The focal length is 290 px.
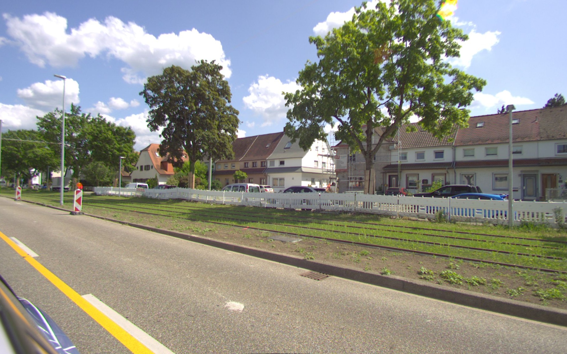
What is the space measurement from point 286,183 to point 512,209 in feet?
105

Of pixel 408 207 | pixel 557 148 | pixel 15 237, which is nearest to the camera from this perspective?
pixel 15 237

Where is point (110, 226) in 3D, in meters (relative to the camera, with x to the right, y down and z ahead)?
(-6.31, 1.83, 11.01)

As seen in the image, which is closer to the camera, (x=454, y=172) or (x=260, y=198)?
(x=260, y=198)

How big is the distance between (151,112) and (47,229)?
66.2 ft

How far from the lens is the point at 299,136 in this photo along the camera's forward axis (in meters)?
19.7

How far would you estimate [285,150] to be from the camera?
44682mm

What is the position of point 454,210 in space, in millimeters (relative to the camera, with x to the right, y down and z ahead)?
(7556, 1427, 12687)

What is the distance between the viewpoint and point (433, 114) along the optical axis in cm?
1515

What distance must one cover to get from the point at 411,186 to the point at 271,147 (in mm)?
22081

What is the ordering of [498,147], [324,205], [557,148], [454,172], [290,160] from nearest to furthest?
1. [324,205]
2. [557,148]
3. [498,147]
4. [454,172]
5. [290,160]

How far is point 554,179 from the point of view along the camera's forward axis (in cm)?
2411

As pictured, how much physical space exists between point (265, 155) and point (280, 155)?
3.26 metres

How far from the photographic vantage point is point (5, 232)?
28.2 ft

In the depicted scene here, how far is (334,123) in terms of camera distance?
20648mm

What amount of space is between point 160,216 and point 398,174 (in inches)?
1013

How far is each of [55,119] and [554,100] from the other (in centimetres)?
9484

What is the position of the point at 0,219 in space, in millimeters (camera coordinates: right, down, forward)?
(-11476, 1731, 12115)

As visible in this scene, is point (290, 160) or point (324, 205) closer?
point (324, 205)

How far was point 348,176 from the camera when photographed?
35.8 m

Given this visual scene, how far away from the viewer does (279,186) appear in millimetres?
43328

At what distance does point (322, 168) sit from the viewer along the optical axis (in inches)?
1435
